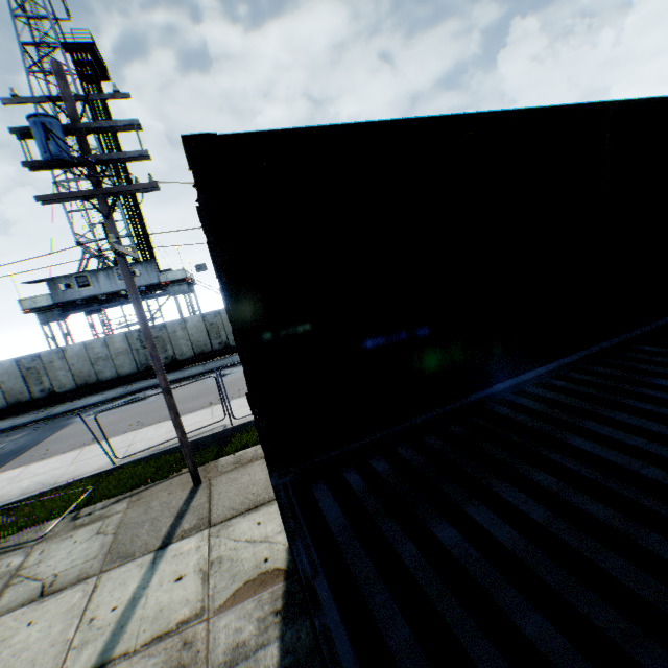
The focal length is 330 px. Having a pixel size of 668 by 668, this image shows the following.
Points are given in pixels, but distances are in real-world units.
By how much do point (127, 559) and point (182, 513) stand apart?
1.29 m

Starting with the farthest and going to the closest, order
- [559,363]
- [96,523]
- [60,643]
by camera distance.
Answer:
[96,523] → [60,643] → [559,363]

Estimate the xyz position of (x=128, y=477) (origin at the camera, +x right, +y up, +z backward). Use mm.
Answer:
(-6131, -4290, -9984)

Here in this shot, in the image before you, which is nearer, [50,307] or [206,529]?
[206,529]

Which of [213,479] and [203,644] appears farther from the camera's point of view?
[213,479]

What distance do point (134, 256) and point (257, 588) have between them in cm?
760

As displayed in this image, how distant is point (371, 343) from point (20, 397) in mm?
26659

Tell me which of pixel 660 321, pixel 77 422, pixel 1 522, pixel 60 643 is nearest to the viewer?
pixel 660 321

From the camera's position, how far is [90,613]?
564 cm

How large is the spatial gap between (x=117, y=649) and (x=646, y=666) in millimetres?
6599

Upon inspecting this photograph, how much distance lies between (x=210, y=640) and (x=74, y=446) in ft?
42.3

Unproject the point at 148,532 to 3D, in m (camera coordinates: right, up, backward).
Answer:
(-4.06, -4.36, -7.32)

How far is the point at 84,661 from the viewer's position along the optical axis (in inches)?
192

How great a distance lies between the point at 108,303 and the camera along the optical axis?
27.5 metres

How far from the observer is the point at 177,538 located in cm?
696

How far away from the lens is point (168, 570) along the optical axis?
6.18 metres

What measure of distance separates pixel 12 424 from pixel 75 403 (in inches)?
117

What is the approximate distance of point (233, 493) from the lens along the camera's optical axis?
806 centimetres

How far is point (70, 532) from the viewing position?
7922mm

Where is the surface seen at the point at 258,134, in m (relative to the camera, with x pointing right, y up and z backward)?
(-0.65, 1.73, -2.89)

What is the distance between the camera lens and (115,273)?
24.7 metres

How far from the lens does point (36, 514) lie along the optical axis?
9.01 metres

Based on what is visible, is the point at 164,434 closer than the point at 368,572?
No
